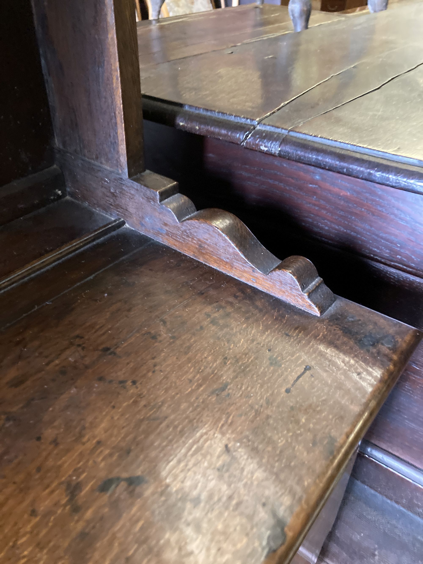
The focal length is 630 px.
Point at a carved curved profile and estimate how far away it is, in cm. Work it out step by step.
Position in the image: (230, 247)
Edge pixels: (132, 179), (330, 304)
Apparent size = sqrt((330 - 132)**2 + (304 - 179)**2) = 234 px
True size ~ 18.0 cm
Distance from the camera = focal length * true size / apparent size = 630 * 18.0 / 234 = 48.5 cm
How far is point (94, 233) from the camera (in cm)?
52.0
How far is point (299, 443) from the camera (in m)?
0.40
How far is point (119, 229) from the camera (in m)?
0.54
